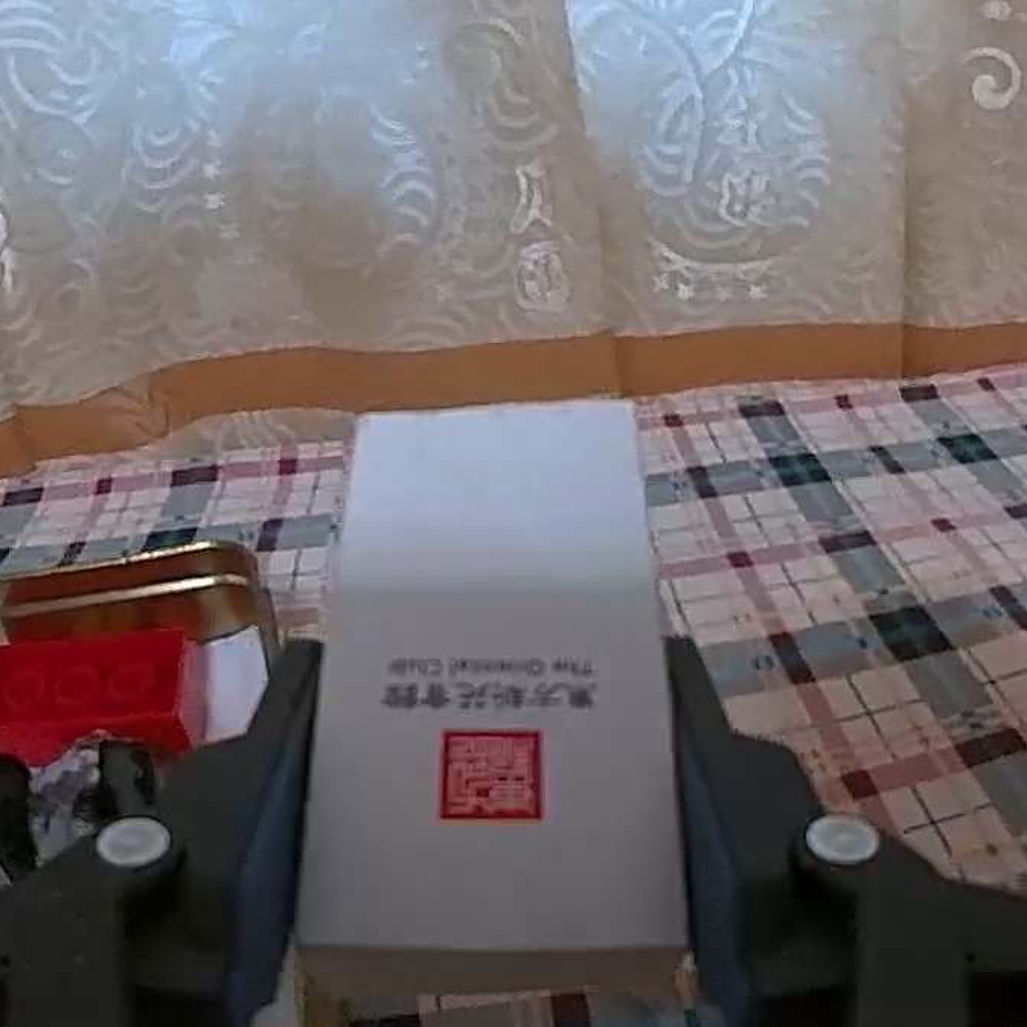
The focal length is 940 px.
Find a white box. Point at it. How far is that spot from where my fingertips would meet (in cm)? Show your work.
Where the fingertips would meet: at (485, 674), depth ~ 13.1 cm
White box: at (492, 835), depth ~ 9.0 cm
Ahead = object depth - fingertip depth = 9.0 - 13.1 = -4.1 cm
Right of the fingertips ~ 0.1 cm
Down from the fingertips ~ 0.7 cm
Straight-line distance = sqrt(ahead**2 + right**2 + down**2) = sqrt((-4.1)**2 + 0.1**2 + 0.7**2) = 4.2 cm
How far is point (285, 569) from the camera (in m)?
0.329
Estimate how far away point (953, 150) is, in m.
0.393
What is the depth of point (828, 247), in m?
0.406
